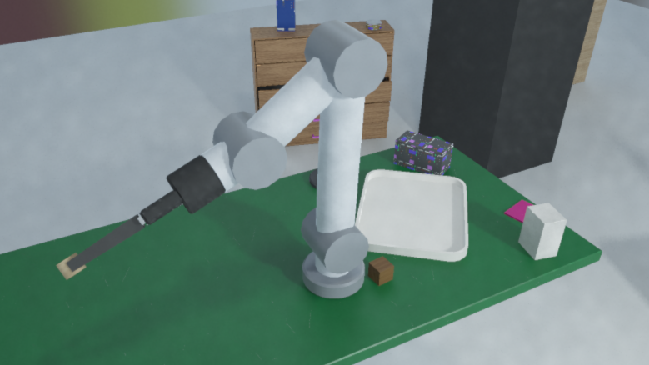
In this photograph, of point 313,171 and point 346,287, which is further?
point 313,171

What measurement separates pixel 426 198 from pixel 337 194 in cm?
43.8

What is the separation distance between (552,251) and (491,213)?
17.4 cm

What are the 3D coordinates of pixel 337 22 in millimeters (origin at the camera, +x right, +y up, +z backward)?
(21, 250, -906)

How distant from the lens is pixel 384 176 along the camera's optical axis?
4.773 feet

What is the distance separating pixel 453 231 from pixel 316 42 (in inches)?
22.90

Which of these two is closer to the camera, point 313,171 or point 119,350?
point 119,350

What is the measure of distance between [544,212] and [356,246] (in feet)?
1.344

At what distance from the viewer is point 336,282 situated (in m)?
1.087

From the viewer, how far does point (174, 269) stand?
1.163 meters

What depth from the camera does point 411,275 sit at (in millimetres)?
1156

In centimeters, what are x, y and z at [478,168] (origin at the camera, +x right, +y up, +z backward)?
(39.8, 3.5, -149.7)

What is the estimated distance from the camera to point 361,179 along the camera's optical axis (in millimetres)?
1450

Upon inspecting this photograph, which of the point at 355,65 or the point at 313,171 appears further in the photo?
the point at 313,171

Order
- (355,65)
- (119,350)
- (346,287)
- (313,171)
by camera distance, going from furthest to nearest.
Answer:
1. (313,171)
2. (346,287)
3. (119,350)
4. (355,65)

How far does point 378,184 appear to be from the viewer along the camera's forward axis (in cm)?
142.6

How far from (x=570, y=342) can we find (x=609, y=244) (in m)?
0.674

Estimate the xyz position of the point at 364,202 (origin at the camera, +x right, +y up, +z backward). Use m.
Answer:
(0.094, -0.048, -1.360)

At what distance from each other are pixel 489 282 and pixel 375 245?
0.778 ft

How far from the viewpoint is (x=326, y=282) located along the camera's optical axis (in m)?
1.085

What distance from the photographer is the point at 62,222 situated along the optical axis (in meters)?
2.697

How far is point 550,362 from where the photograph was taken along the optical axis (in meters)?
2.047

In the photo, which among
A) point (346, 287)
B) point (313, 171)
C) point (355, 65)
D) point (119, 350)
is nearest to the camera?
point (355, 65)
